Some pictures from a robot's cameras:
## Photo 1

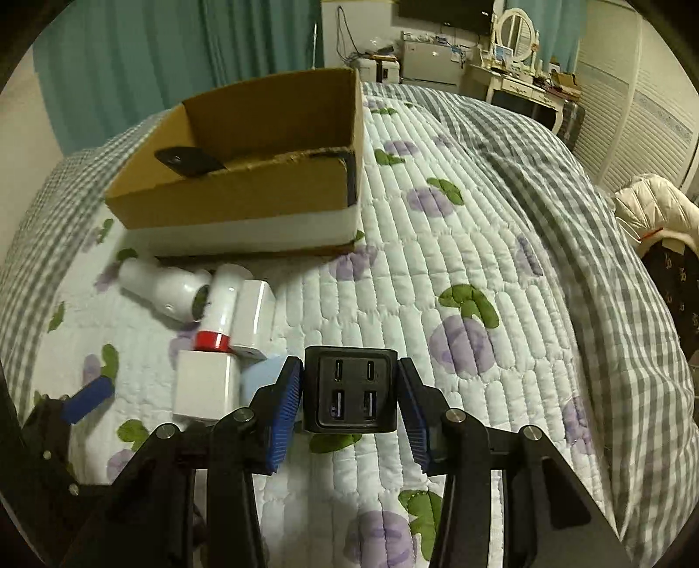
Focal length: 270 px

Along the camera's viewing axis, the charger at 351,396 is 4.1 inches out.
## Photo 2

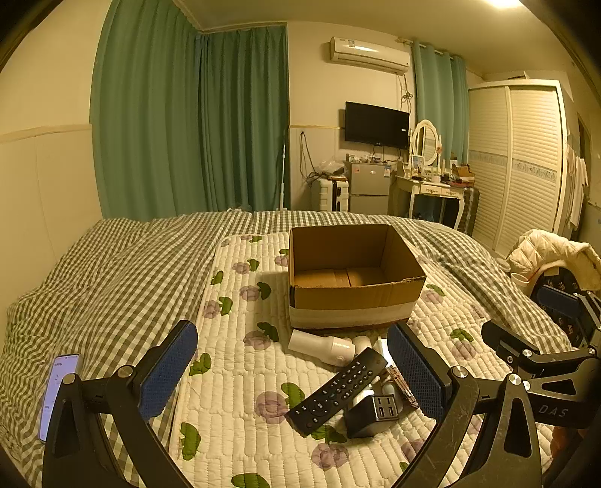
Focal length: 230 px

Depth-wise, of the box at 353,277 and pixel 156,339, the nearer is pixel 156,339.
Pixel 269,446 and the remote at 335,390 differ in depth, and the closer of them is pixel 269,446.
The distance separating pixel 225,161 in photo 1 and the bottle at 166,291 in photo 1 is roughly 8.8 inches.
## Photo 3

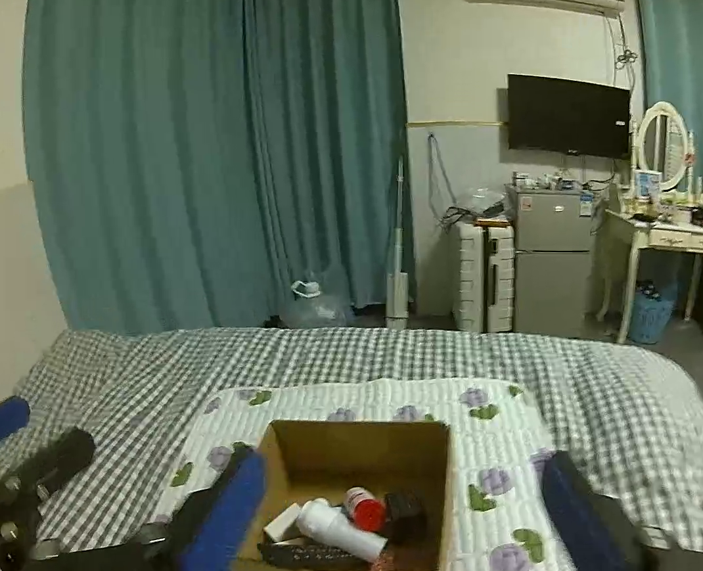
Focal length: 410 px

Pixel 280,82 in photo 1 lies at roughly 9.1 inches from the camera.
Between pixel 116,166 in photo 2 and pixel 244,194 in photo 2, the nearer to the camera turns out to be pixel 116,166 in photo 2.
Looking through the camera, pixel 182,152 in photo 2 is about 66.1 inches away.
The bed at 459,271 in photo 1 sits 7.9 inches from the camera.
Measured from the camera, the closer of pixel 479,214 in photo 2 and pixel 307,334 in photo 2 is pixel 307,334 in photo 2.
